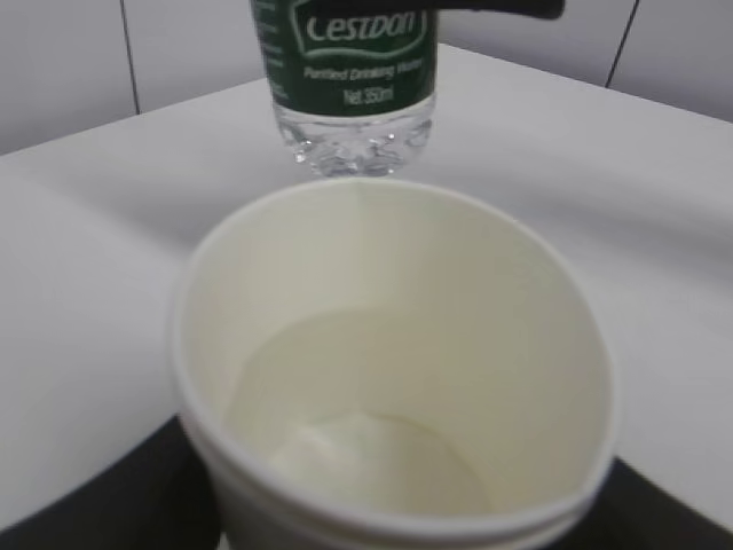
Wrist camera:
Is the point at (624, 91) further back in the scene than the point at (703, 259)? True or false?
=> True.
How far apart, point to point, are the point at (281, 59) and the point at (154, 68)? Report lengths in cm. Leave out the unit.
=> 27.1
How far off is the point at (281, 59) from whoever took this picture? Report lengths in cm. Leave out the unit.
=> 19.1
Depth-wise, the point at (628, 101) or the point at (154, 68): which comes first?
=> point at (154, 68)
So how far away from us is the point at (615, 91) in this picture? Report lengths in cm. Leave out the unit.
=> 60.0
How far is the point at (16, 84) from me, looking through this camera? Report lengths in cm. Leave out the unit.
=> 34.1
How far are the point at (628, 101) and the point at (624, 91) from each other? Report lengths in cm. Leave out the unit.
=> 6.6
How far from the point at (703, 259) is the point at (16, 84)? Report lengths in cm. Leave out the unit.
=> 41.7
